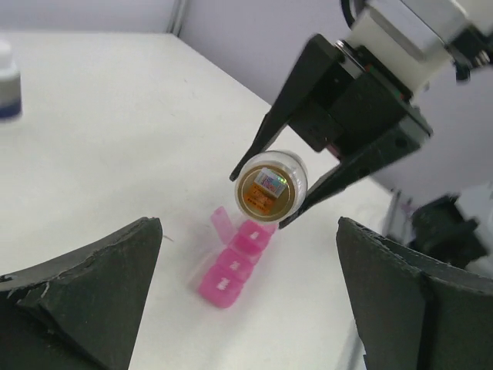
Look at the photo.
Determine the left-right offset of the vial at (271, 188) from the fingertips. 0.6 inches right
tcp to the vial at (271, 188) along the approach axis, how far 1.5 inches
